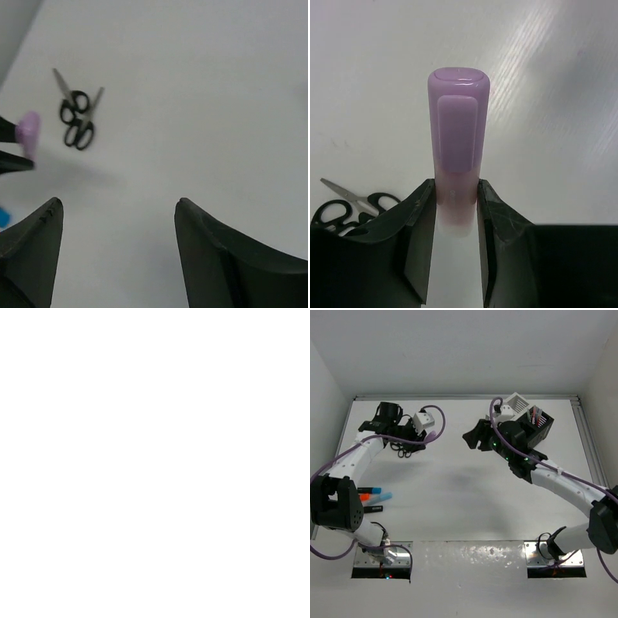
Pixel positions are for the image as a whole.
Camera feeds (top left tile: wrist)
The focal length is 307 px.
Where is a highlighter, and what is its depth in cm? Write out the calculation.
Pixel: (30, 133)
Edges: (15, 133), (38, 137)
Size in pixels = √((38 - 15)² + (137 - 133)²) = 23 px
Real size ≈ 1.9 cm
Distance from the camera = focal length × real size / size in pixels = 307 × 1.9 / 23 = 25.4 cm
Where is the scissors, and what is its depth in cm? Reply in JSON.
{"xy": [76, 116], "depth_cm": 53.2}
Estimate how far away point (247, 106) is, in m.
0.381
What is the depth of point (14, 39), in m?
0.785
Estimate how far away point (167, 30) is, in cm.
49.3
